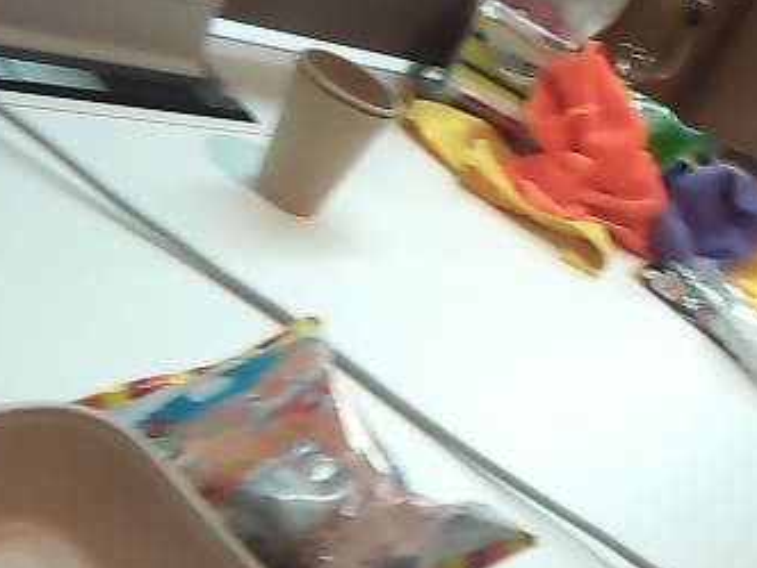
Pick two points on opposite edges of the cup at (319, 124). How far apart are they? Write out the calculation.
Actual span ~ 11.1 cm
Endpoints: (267, 195), (361, 69)
Span in pixels = sqrt((361 - 267)**2 + (195 - 69)**2) = 157 px
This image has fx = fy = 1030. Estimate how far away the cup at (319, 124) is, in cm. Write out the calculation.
Depth = focal length * actual span / span in pixels = 1030 * 11.1 / 157 = 72.8 cm
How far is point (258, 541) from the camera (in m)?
0.387
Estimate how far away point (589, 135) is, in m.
0.983
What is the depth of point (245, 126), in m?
0.801
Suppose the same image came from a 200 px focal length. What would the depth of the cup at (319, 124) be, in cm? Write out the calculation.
Depth = focal length * actual span / span in pixels = 200 * 11.1 / 157 = 14.1 cm
